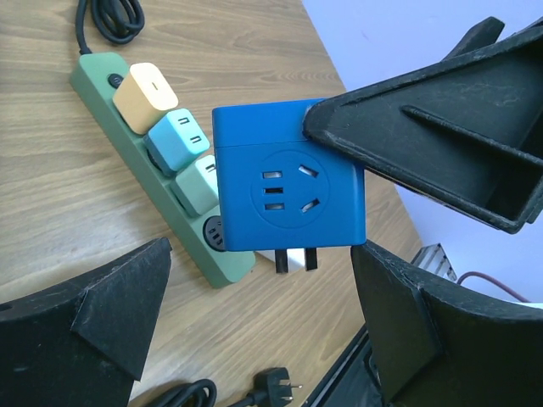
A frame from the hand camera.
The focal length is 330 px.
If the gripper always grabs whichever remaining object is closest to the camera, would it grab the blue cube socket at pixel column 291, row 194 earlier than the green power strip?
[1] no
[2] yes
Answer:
2
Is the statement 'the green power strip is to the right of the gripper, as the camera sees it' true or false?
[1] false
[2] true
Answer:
1
